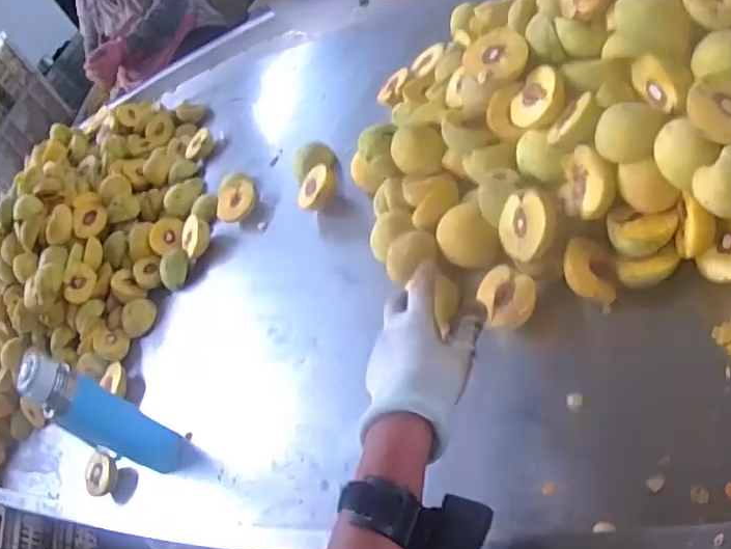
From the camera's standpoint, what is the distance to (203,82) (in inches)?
56.49

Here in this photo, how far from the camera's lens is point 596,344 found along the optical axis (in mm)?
544

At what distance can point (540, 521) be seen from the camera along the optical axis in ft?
1.552

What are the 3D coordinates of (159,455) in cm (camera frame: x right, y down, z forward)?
(-27.1, 20.6, 74.5)

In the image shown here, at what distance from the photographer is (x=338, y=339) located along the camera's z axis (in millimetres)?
714

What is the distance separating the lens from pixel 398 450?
42.5 cm

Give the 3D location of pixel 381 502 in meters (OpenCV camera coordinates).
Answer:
(0.004, 0.143, 0.393)

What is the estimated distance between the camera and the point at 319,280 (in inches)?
30.79

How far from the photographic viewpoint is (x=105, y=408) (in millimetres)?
743

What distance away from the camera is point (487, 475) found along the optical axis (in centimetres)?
52.2

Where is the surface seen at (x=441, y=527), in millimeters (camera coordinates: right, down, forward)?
(41, 162, 390)

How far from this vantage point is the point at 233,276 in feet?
2.920
